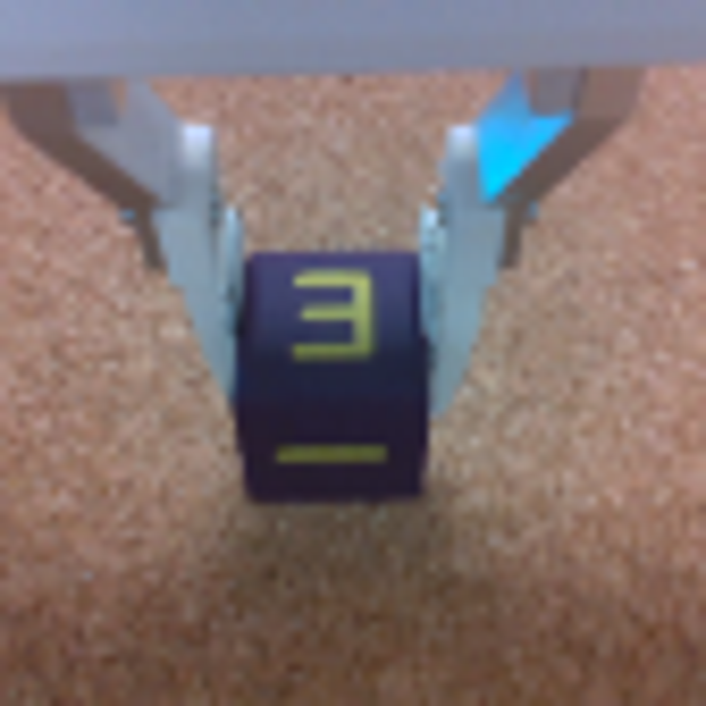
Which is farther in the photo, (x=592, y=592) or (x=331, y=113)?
(x=331, y=113)

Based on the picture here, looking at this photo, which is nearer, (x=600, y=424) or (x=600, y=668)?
(x=600, y=668)

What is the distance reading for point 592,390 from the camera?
0.23 m

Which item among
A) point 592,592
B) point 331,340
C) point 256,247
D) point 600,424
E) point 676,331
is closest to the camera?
point 331,340

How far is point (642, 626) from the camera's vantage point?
0.19m

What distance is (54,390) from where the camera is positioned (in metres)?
0.23

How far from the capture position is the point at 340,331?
177 millimetres

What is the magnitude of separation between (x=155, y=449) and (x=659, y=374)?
0.436 feet

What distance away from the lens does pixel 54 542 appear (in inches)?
7.87

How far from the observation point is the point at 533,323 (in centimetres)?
24.8

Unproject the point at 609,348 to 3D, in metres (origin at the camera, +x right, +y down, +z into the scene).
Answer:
(0.068, -0.002, 0.243)

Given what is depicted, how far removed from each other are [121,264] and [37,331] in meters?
0.03

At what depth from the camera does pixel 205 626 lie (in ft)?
0.62

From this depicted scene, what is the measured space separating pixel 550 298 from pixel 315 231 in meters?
0.07

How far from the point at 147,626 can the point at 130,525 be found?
0.03 m

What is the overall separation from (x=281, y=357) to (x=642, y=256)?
14.0 centimetres

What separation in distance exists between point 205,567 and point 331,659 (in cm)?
3.5

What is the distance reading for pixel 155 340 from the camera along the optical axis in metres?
0.24

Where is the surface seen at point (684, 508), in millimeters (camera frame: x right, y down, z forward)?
(77, 37, 211)

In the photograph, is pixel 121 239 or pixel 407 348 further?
pixel 121 239

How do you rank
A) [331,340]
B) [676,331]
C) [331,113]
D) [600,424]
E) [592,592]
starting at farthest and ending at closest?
[331,113]
[676,331]
[600,424]
[592,592]
[331,340]

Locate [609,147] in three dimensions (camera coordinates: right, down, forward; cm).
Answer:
(8.4, -7.0, 30.1)

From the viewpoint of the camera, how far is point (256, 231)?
0.893 feet
